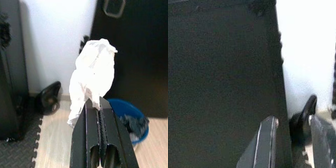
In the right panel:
As for the point at (302,93) and the point at (219,5), the farther away is the point at (302,93).
The point at (242,5) appears at a camera distance of 405 mm.
The distance between the lens and the point at (279,51) is 464 mm.
In this image, the point at (298,110) is behind the point at (322,9) by roughly 253 mm.
The distance separating the point at (322,9) and the point at (219,5) is roughly 505 mm.
